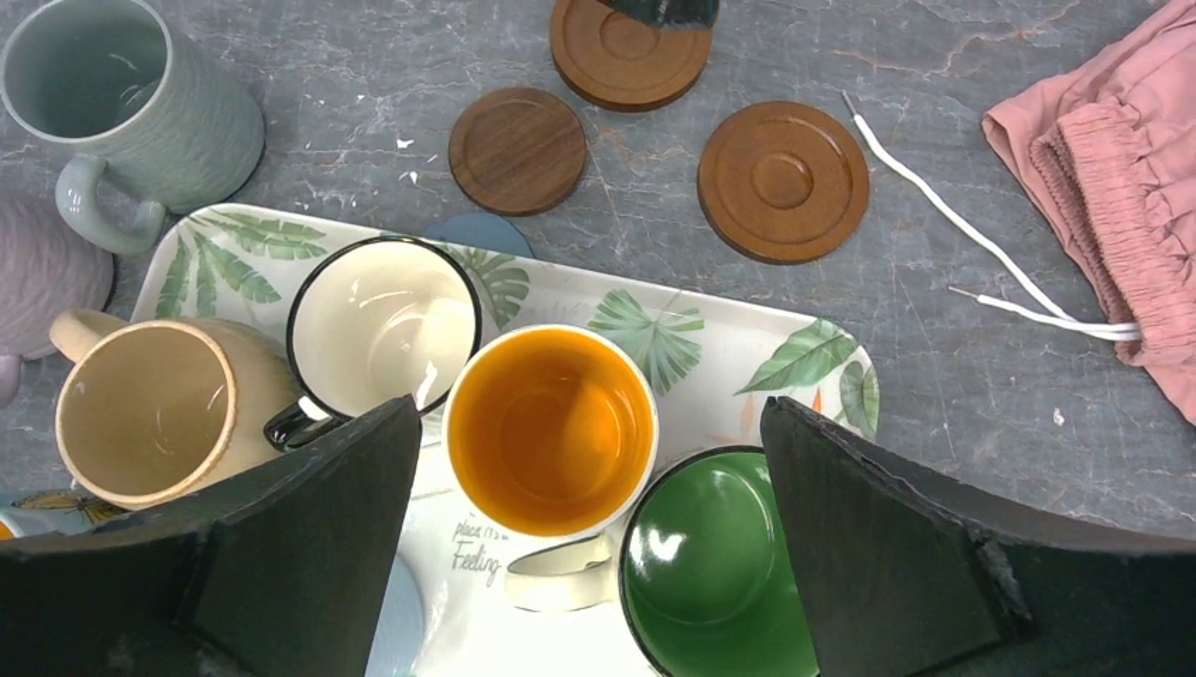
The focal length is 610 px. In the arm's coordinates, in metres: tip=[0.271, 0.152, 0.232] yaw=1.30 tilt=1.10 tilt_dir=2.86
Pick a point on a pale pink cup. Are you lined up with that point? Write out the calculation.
Pale pink cup: at (43, 268)
Spot straight below the gripper: (590, 443)
Offset right in the image ≈ -0.303 m
Offset up in the image ≈ 0.094 m
Image right, in the arm's axes = (cos(yaw), sin(yaw)) = (cos(1.30), sin(1.30)) = (0.267, 0.964)
Image up, in the arm's axes = (-sin(yaw), cos(yaw)) = (-0.964, 0.267)
Move = offset right * image right + offset up * image up = -0.303 * (0.267, 0.964) + 0.094 * (-0.964, 0.267) = (-0.172, -0.267) m
New position = tip + move = (0.271, 0.152) + (-0.172, -0.267) = (0.099, -0.115) m
Distance to move = sqrt((-0.172)^2 + (-0.267)^2) = 0.318 m
Lined up (within 0.02 m)? 0.318 >= 0.02, so no
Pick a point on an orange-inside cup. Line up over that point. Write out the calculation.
Orange-inside cup: at (550, 430)
Spot straight below the gripper: (590, 443)
Offset right in the image ≈ -0.023 m
Offset up in the image ≈ 0.007 m
Image right, in the arm's axes = (cos(yaw), sin(yaw)) = (cos(1.30), sin(1.30)) = (0.267, 0.964)
Image up, in the arm's axes = (-sin(yaw), cos(yaw)) = (-0.964, 0.267)
Move = offset right * image right + offset up * image up = -0.023 * (0.267, 0.964) + 0.007 * (-0.964, 0.267) = (-0.013, -0.020) m
New position = tip + move = (0.271, 0.152) + (-0.013, -0.020) = (0.258, 0.132) m
Distance to move = sqrt((-0.013)^2 + (-0.020)^2) = 0.024 m
Lined up before the move (within 0.02 m)? 0.024 >= 0.02, so no
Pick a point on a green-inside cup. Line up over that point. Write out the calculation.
Green-inside cup: at (719, 564)
Spot straight below the gripper: (590, 443)
Offset right in the image ≈ 0.072 m
Offset up in the image ≈ -0.067 m
Image right, in the arm's axes = (cos(yaw), sin(yaw)) = (cos(1.30), sin(1.30)) = (0.267, 0.964)
Image up, in the arm's axes = (-sin(yaw), cos(yaw)) = (-0.964, 0.267)
Move = offset right * image right + offset up * image up = 0.072 * (0.267, 0.964) + (-0.067) * (-0.964, 0.267) = (0.084, 0.052) m
New position = tip + move = (0.271, 0.152) + (0.084, 0.052) = (0.355, 0.204) m
Distance to move = sqrt(0.084^2 + 0.052^2) = 0.099 m
Lined up before the move (within 0.02 m)? 0.099 >= 0.02, so no
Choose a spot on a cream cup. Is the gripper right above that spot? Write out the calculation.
Cream cup: at (384, 325)
Spot straight below the gripper: (590, 443)
Offset right in the image ≈ -0.108 m
Offset up in the image ≈ 0.059 m
Image right, in the arm's axes = (cos(yaw), sin(yaw)) = (cos(1.30), sin(1.30)) = (0.267, 0.964)
Image up, in the arm's axes = (-sin(yaw), cos(yaw)) = (-0.964, 0.267)
Move = offset right * image right + offset up * image up = -0.108 * (0.267, 0.964) + 0.059 * (-0.964, 0.267) = (-0.086, -0.088) m
New position = tip + move = (0.271, 0.152) + (-0.086, -0.088) = (0.185, 0.064) m
Distance to move = sqrt((-0.086)^2 + (-0.088)^2) = 0.123 m
Lined up (within 0.02 m)? 0.123 >= 0.02, so no
